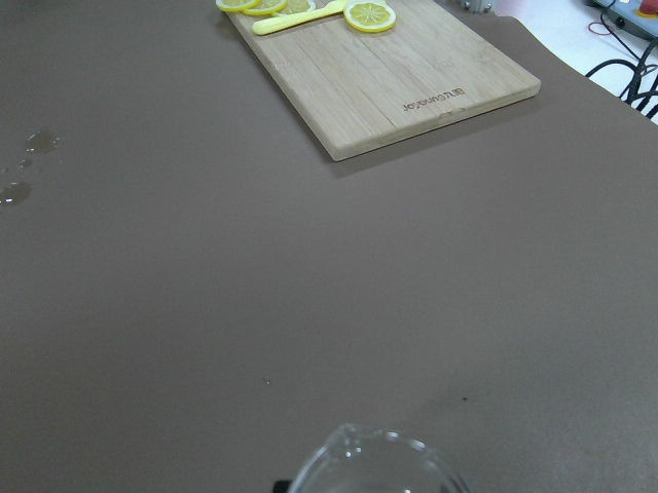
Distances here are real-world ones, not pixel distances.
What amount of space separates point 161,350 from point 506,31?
1.705ft

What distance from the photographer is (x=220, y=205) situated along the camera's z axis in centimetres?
40.1

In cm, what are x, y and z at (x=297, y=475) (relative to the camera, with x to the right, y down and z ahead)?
(-1.9, 13.2, 27.2)

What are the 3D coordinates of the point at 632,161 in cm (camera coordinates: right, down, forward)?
(27.8, -7.7, 43.7)

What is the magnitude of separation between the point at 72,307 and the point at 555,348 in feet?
1.11

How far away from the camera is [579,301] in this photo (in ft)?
1.13

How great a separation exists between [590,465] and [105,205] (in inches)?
15.64

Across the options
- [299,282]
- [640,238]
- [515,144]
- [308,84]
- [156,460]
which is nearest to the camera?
[156,460]

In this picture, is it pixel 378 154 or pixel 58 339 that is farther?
pixel 378 154

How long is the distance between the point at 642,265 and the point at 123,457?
15.20 inches

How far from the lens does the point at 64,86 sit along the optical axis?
1.660 ft

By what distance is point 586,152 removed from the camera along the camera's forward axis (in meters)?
0.44

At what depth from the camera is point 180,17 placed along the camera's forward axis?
0.60 m

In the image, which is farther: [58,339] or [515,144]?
[515,144]

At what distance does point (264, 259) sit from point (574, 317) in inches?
9.01

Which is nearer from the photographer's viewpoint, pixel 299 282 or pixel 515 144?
pixel 299 282

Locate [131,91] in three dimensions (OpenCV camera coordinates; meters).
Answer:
(-0.210, -0.162, 0.500)

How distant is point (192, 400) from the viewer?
0.979ft

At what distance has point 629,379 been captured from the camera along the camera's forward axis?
30.8cm

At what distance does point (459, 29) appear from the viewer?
550mm

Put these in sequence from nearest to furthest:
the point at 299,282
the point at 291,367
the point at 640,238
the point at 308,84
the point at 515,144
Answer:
the point at 291,367, the point at 299,282, the point at 640,238, the point at 515,144, the point at 308,84

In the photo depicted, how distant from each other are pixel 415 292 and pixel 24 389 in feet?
0.88

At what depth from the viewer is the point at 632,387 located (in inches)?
11.99
